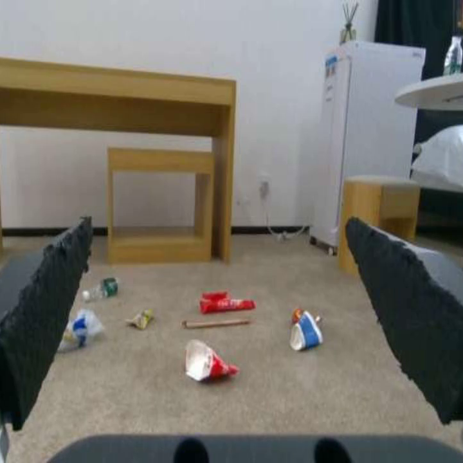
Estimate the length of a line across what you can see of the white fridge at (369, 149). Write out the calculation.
True span ≈ 60.5 cm
Endpoints: (319, 144), (411, 154)
Span in pixels = √((411 − 319)² + (154 − 144)²) = 93 px
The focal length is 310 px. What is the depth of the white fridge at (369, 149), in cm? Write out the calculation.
Depth = focal length × true span / span in pixels = 310 × 60.5 / 93 = 201.7 cm
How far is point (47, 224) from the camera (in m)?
2.176
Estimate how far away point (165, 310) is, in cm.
125.3
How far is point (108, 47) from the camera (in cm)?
213.7
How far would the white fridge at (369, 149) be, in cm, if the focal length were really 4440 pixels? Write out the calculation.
Depth = focal length × true span / span in pixels = 4440 × 60.5 / 93 = 2888.4 cm
